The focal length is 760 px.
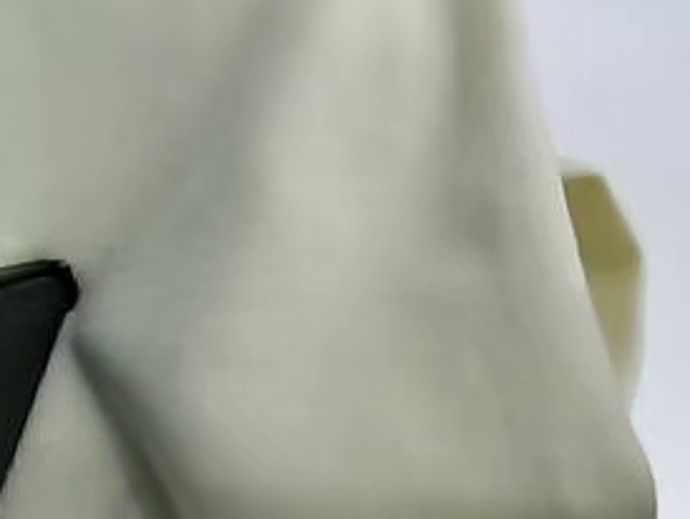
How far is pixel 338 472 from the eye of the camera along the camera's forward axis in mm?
96

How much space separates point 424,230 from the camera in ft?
0.355

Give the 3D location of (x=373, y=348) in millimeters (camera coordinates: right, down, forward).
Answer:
(4, 12, 101)

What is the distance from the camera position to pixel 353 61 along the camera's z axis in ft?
0.363

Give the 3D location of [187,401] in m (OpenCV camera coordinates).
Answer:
(-0.018, 0.017, 0.093)

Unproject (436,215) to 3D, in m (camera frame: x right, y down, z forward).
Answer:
(0.013, -0.006, 0.109)

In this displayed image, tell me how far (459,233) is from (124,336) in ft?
0.152

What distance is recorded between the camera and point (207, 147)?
4.08 inches

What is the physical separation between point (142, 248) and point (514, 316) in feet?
0.166

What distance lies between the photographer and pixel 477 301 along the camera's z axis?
4.19 inches

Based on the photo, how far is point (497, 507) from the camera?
0.323 ft

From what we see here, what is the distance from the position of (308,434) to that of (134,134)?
4.5 cm

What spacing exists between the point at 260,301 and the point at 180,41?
38 mm

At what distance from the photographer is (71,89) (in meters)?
0.103

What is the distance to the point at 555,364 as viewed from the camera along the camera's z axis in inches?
4.17

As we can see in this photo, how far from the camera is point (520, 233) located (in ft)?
0.364
